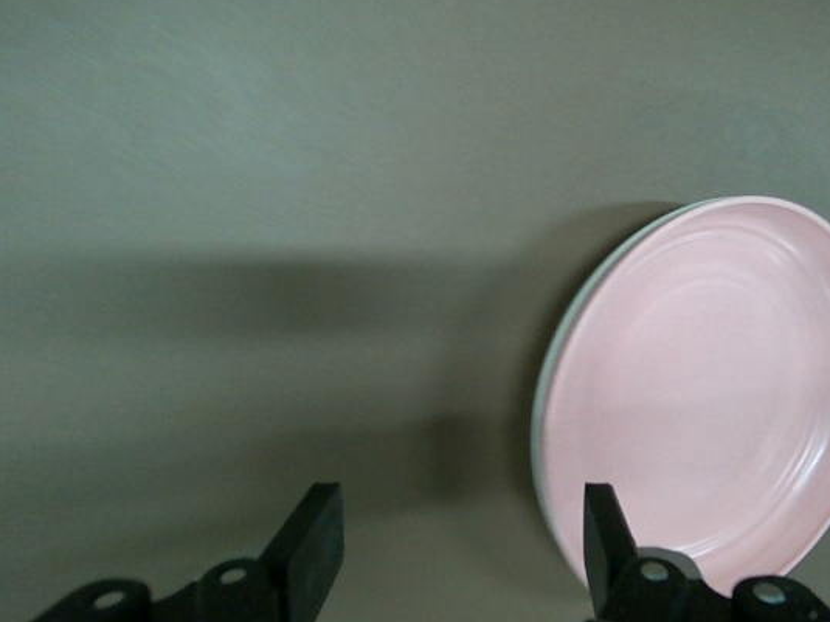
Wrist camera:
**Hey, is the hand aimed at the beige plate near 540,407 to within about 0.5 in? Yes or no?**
No

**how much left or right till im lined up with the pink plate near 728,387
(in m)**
0.123 m right or so.

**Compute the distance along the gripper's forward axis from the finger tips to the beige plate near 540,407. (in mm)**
Estimated 86 mm.

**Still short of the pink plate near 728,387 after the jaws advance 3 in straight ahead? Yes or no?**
Yes

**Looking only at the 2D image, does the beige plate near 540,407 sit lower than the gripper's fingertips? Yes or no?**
No.

